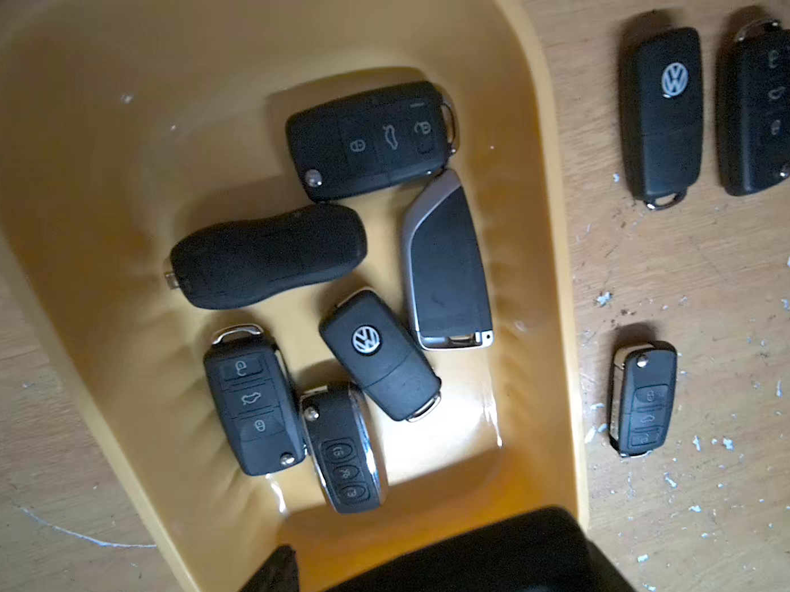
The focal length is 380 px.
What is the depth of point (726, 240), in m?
0.218
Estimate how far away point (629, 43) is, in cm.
17.8
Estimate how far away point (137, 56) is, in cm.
11.7
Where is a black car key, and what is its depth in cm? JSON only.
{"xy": [760, 62], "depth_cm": 17.4}
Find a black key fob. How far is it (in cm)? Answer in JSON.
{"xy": [442, 261], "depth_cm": 17.6}
